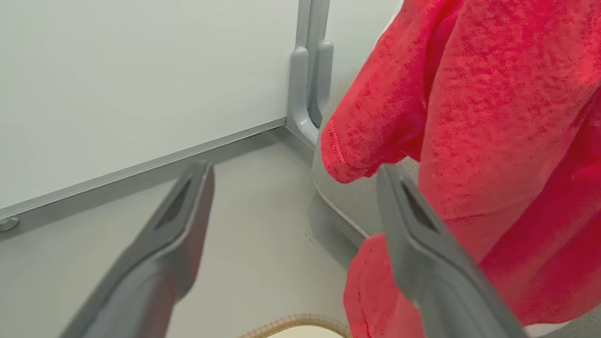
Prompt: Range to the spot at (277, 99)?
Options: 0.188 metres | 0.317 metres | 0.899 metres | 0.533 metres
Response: 0.899 metres

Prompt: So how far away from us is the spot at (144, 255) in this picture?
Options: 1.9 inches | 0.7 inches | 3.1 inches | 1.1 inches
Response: 3.1 inches

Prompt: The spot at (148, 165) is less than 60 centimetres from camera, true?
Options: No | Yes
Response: No

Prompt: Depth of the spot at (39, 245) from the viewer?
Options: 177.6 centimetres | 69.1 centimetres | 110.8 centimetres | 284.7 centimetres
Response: 69.1 centimetres

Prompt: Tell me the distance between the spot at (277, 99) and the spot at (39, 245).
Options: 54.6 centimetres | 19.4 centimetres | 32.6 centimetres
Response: 54.6 centimetres

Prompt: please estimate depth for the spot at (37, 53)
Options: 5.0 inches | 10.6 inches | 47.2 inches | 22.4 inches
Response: 22.4 inches

